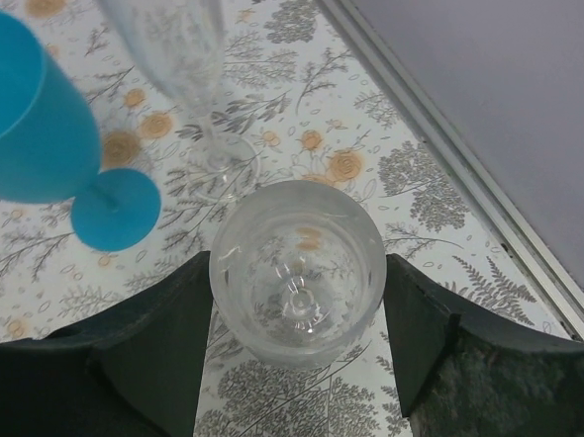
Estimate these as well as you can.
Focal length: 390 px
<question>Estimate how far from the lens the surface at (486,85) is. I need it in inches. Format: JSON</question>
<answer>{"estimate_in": 13.0}</answer>
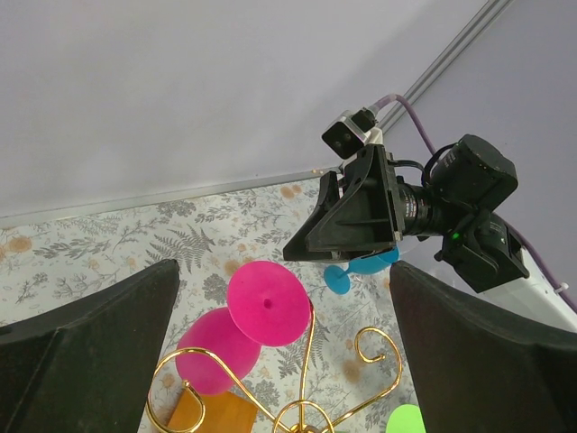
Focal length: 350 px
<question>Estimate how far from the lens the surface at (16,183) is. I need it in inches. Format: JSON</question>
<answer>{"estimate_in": 20.4}</answer>
